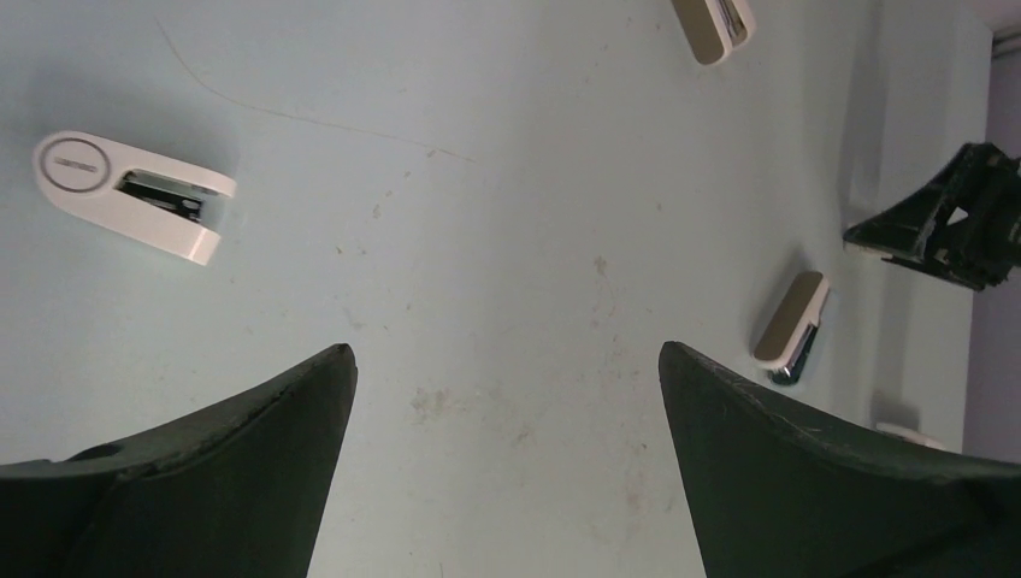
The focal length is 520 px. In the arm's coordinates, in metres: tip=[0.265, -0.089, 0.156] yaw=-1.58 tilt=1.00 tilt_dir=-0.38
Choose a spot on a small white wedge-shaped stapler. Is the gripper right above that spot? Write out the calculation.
Small white wedge-shaped stapler: at (147, 195)
Where the gripper would land: (373, 328)
Gap right in the image: about -0.100 m
Gap up in the image: about 0.059 m
Image right, in the arm's axes = (cos(yaw), sin(yaw)) = (cos(-1.58), sin(-1.58)) = (-0.009, -1.000)
Image up, in the arm's axes = (-sin(yaw), cos(yaw)) = (1.000, -0.009)
Move = gap right * image right + gap up * image up = -0.100 * (-0.009, -1.000) + 0.059 * (1.000, -0.009) = (0.060, 0.099) m
New position = tip + move = (0.265, -0.089) + (0.060, 0.099) = (0.325, 0.010) m
Length of the move = sqrt(0.060^2 + 0.099^2) = 0.116 m
Lined up (within 0.02 m)? 0.116 >= 0.02, so no
